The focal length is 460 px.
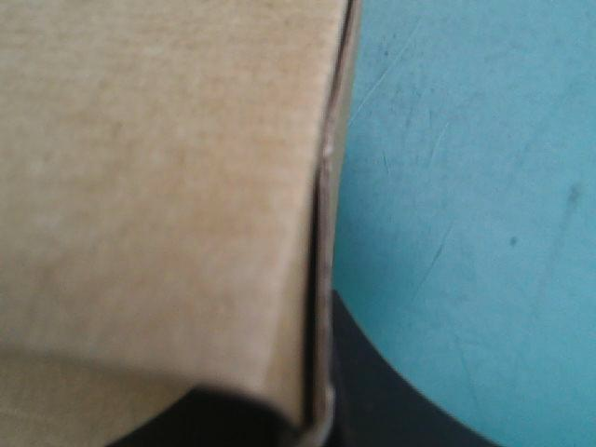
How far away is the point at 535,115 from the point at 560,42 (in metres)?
0.038

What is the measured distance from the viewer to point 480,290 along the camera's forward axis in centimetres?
23.5

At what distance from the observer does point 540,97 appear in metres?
0.232

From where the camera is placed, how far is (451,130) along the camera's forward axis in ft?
0.775

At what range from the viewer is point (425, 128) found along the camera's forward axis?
0.238 metres

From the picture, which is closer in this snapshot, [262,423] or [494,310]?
[262,423]

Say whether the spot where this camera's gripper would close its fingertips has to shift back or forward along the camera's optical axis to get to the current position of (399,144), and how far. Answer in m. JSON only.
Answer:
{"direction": "forward", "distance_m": 0.117}

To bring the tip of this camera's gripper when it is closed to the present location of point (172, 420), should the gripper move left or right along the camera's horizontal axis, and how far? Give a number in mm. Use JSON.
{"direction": "left", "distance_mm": 19}

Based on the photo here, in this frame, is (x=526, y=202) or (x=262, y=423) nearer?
(x=262, y=423)

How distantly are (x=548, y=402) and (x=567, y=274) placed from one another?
6.5 centimetres

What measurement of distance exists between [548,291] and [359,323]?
0.095 m

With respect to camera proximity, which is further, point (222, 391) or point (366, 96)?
point (366, 96)

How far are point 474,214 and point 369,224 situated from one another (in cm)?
5.3

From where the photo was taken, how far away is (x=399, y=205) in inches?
9.40

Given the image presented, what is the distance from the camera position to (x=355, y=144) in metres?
0.241

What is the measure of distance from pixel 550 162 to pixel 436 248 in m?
0.070

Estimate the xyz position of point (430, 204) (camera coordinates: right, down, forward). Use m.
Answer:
(0.069, 0.001, 0.237)

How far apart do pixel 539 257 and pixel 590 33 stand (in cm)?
11.3

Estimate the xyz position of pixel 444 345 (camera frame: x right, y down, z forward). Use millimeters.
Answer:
(75, 74, 236)

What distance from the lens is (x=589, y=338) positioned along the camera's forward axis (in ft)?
0.751

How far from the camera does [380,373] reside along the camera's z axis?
3.17 inches

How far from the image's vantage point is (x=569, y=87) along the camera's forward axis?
0.230m

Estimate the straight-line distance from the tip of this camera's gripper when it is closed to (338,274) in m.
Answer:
0.121

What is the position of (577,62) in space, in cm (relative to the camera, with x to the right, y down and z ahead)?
(13.9, -6.9, 23.0)

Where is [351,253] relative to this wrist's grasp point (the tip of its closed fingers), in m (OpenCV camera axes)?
(0.027, -0.005, 0.119)
